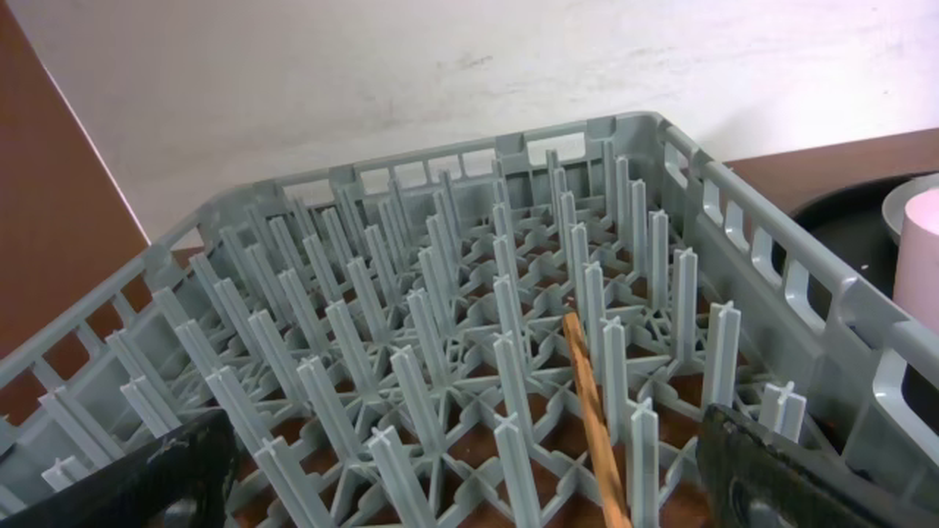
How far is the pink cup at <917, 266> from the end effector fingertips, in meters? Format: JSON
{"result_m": 0.30}
